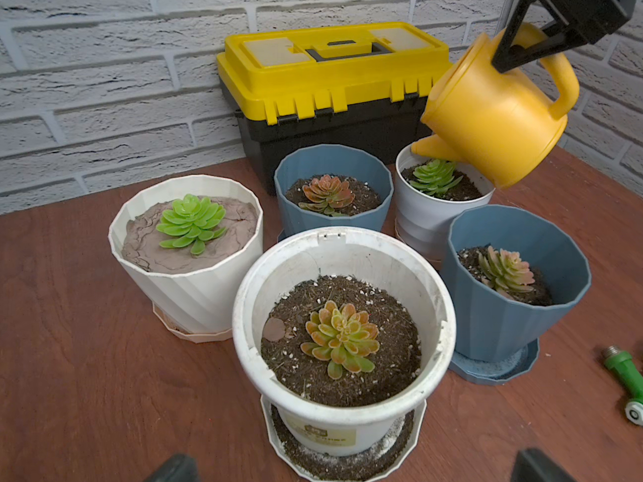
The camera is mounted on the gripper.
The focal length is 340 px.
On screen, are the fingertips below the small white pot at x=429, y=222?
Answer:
Yes.
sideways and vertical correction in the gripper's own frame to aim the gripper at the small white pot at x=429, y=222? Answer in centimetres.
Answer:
Right 9 cm, then down 5 cm.
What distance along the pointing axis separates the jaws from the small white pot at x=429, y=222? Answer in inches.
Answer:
13 in.
